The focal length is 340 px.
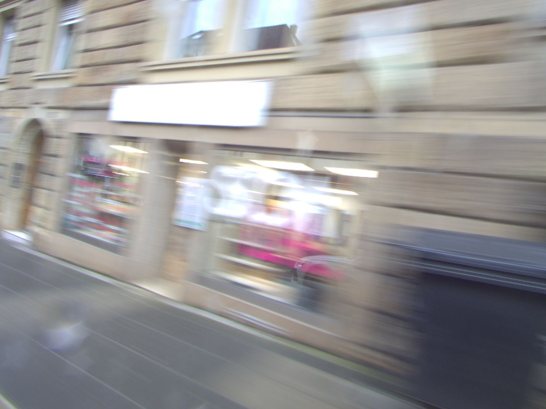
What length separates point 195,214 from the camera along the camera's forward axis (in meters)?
4.82

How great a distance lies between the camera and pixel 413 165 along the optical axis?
3.50 meters

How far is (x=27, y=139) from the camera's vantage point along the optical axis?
811 cm

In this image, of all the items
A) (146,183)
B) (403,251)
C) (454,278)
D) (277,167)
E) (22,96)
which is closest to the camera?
(454,278)

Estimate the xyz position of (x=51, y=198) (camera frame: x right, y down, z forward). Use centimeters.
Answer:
(-455, -12, 683)

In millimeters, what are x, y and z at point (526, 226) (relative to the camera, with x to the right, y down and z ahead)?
(2220, 185, 2988)

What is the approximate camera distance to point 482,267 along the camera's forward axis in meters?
2.14

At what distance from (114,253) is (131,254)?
0.53 m

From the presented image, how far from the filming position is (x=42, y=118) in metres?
7.48

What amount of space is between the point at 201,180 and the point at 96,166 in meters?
3.03

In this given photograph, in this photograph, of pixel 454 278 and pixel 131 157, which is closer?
pixel 454 278

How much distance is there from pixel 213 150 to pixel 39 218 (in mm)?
4668

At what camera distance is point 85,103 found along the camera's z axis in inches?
261

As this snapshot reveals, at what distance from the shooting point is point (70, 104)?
688 centimetres

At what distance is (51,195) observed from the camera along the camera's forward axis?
22.5ft

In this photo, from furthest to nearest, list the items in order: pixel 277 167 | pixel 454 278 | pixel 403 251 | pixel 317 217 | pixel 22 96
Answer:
1. pixel 22 96
2. pixel 277 167
3. pixel 317 217
4. pixel 403 251
5. pixel 454 278

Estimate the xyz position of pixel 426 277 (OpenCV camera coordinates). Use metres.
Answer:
(1.06, 0.49, 2.34)

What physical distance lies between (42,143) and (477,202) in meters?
9.11

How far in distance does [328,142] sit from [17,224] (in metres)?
8.13

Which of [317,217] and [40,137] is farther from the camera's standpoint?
[40,137]

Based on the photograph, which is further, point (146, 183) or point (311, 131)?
point (146, 183)

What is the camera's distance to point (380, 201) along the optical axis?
358cm

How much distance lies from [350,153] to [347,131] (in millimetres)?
285
